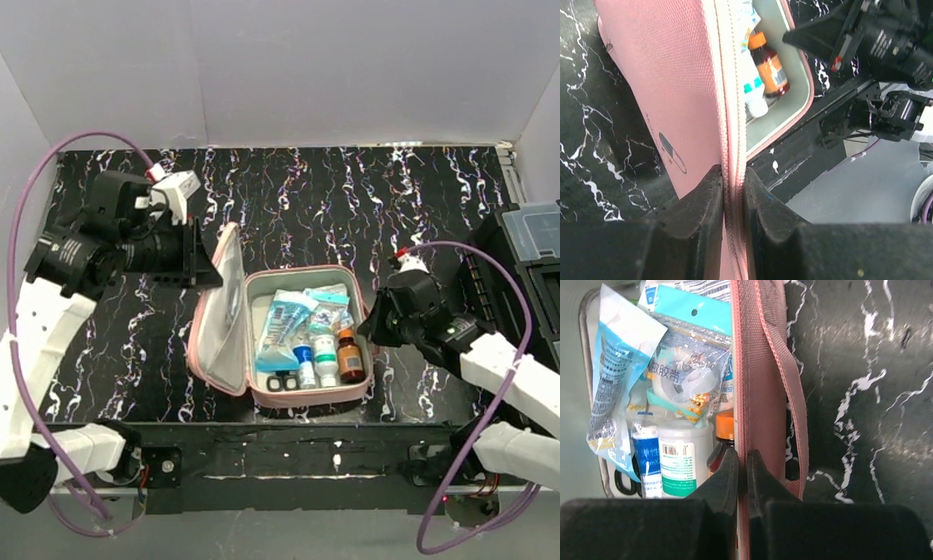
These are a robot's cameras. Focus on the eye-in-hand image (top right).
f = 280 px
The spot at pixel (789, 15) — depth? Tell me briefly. 0.414 metres or so.
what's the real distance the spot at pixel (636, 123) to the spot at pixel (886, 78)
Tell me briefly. Approximately 0.534 metres.
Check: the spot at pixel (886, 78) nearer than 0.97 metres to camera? yes
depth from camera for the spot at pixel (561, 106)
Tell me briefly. About 0.335 metres.
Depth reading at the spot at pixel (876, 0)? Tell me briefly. Roughly 0.314 metres from the viewpoint.
